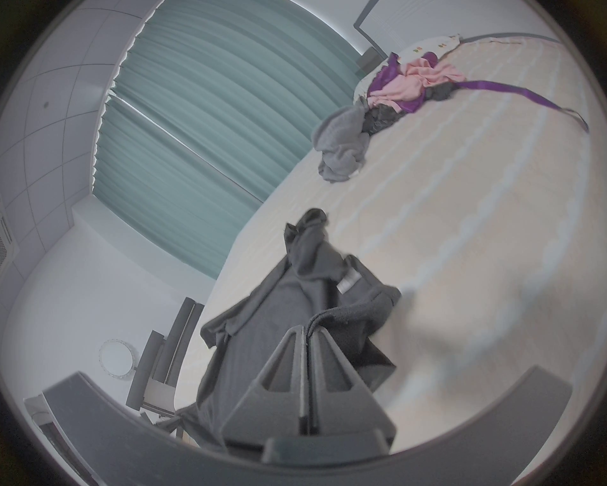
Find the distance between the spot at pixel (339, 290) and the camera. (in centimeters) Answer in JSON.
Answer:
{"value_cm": 19.2}
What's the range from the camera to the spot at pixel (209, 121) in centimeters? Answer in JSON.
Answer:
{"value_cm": 118.4}
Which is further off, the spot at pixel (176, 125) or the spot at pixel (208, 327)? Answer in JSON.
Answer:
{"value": "spot at pixel (176, 125)"}
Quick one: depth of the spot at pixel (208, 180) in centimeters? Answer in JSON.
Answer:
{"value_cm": 153.9}
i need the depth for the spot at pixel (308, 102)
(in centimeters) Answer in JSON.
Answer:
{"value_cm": 116.2}
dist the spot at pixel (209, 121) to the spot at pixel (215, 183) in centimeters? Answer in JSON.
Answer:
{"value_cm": 62.9}
